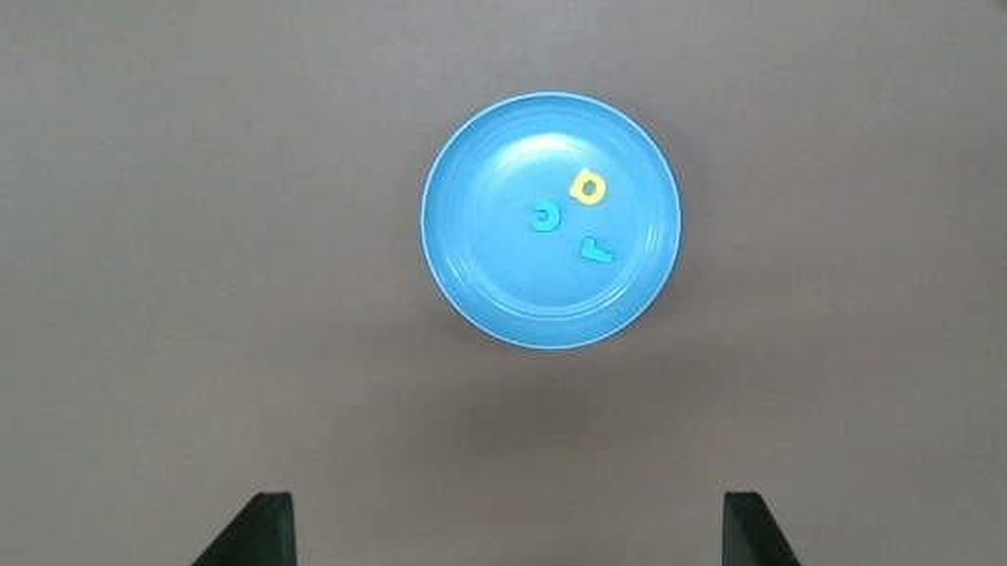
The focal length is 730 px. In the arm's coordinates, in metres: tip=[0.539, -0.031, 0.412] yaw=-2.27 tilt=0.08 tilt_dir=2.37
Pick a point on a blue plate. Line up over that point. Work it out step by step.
Blue plate: pixel (548, 201)
Where the gripper would land: (547, 227)
Gap right in the picture ≈ 0.001 m
Gap up in the picture ≈ 0.020 m
Picture right, in the arm's axes = (cos(yaw), sin(yaw)) = (cos(-2.27), sin(-2.27)) = (-0.644, -0.765)
Picture up, in the arm's axes = (-sin(yaw), cos(yaw)) = (0.765, -0.644)
Move = gap right * picture right + gap up * picture up = 0.001 * (-0.644, -0.765) + 0.020 * (0.765, -0.644) = (0.015, -0.014) m
Goal = tip + move = (0.539, -0.031) + (0.015, -0.014) = (0.554, -0.045) m
Length of the move = sqrt(0.015^2 + (-0.014)^2) = 0.021 m
Lined up to begin with (within 0.02 m)? 0.021 >= 0.02, so no
